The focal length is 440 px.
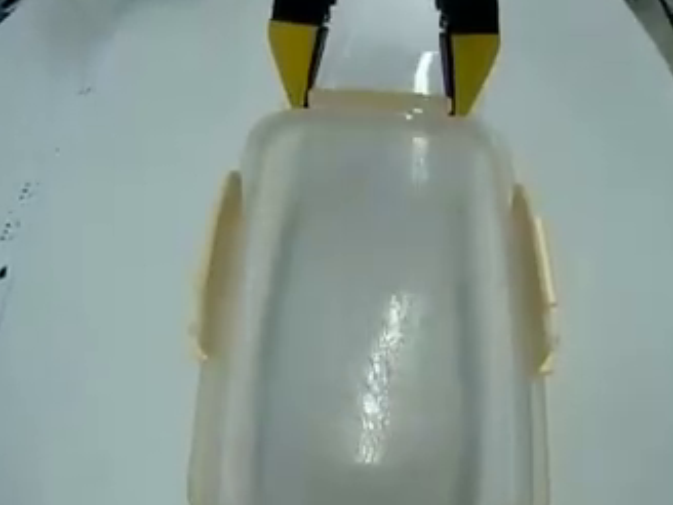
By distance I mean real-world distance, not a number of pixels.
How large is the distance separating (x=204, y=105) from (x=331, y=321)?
0.771ft

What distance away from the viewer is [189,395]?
21.0 centimetres

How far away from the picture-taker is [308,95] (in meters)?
0.182

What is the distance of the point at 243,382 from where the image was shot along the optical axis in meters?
0.169

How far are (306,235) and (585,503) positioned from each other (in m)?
0.191

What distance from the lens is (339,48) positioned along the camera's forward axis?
35.2 cm

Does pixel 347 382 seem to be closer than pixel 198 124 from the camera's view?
Yes

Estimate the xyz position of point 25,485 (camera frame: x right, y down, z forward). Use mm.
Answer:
(-200, 127, 191)

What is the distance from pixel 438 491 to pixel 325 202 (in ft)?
0.451

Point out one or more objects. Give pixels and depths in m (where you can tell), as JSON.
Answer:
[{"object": "clear plastic container", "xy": [370, 347]}, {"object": "white round table", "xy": [25, 471], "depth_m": 0.195}]

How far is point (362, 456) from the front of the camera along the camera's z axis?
0.149m

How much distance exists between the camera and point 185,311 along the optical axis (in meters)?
0.235

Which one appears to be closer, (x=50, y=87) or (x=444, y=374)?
(x=444, y=374)

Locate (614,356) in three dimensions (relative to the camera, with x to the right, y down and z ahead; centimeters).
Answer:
(15.3, 4.9, 20.0)

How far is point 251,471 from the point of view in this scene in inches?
5.91

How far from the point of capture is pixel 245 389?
167mm

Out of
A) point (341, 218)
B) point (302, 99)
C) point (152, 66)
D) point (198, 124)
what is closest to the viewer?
point (302, 99)

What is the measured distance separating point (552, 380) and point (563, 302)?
0.047 metres
